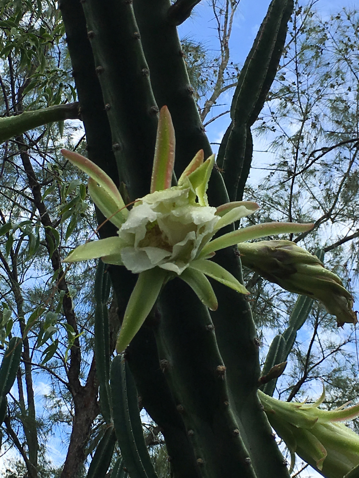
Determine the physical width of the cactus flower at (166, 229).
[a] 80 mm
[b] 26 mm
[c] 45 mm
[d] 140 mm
[d]
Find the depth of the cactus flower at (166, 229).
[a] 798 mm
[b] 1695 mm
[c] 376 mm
[c]
